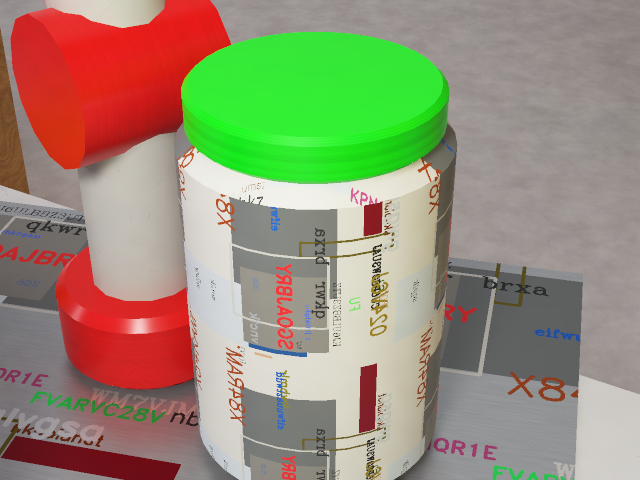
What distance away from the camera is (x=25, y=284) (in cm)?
47.5

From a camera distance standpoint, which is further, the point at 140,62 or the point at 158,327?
the point at 158,327

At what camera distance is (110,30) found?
0.35 metres

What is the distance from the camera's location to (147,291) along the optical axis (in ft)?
1.32

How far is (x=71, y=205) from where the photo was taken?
204.3cm

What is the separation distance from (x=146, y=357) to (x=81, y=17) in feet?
0.43

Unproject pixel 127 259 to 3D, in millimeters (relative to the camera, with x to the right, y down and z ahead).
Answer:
(-73, 7, 394)

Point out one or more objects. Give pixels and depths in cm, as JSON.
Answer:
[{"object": "jar", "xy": [316, 253], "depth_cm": 30.3}]

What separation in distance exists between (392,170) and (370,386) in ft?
0.25

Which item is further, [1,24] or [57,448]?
[1,24]

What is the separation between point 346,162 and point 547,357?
17.8 cm

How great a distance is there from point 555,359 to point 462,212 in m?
1.60

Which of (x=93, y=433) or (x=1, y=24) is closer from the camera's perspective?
(x=93, y=433)

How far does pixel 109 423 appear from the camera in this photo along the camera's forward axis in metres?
0.40

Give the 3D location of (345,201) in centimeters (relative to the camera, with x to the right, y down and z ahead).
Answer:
(0.7, -1.1, 29.6)

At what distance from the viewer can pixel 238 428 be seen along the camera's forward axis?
1.150 feet

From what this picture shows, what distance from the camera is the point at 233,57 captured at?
33.6 centimetres

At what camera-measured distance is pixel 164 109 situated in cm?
36.1
